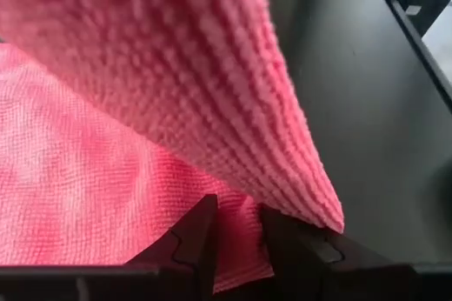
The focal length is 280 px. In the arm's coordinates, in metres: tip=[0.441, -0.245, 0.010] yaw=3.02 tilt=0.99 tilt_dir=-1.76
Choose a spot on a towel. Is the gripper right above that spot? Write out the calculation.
Towel: at (196, 78)
Going straight down, the gripper lands at: (242, 208)
Offset right in the image ≈ -0.020 m
Offset up in the image ≈ -0.008 m, ignoring height (the point only appears above the landing spot because of the viewpoint)
Image right, in the arm's axes = (cos(yaw), sin(yaw)) = (cos(3.02), sin(3.02)) = (-0.993, 0.121)
Image up, in the arm's axes = (-sin(yaw), cos(yaw)) = (-0.121, -0.993)
Move = offset right × image right + offset up × image up = -0.020 × (-0.993, 0.121) + (-0.008) × (-0.121, -0.993) = (0.021, 0.006) m
New position = tip + move = (0.441, -0.245) + (0.021, 0.006) = (0.462, -0.239) m
Length of the move = √(0.021² + 0.006²) = 0.022 m
Lined up (within 0.02 m)? 0.022 ≥ 0.02, so no
